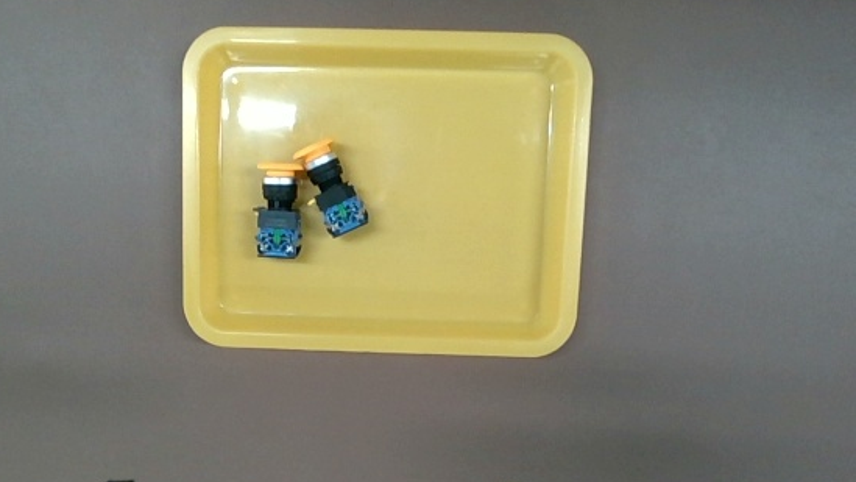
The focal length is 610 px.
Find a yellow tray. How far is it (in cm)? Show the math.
Position in the image: (459, 128)
Opposite edges: (182, 183), (584, 197)
Apparent span = √((584 − 182)² + (197 − 183)²) = 402 px
Real span ≈ 33.7 cm
Depth = focal length × real span / apparent span = 610 × 33.7 / 402 = 51.1 cm
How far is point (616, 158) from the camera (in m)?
0.518
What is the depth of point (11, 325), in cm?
54.9
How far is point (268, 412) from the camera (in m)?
0.552
